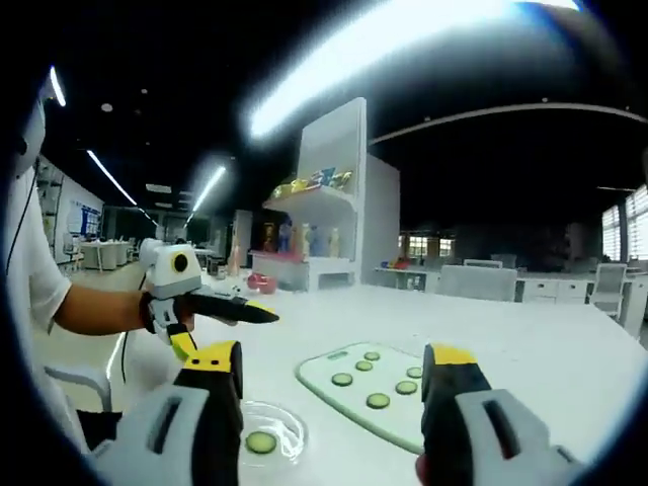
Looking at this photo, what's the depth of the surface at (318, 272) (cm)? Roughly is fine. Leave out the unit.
107
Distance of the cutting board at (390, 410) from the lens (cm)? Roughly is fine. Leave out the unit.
20
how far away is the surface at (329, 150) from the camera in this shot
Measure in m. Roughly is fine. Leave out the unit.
1.50
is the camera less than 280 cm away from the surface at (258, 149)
no
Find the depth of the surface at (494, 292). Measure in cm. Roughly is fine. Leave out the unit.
80
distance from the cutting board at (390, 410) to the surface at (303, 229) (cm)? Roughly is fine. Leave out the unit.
99
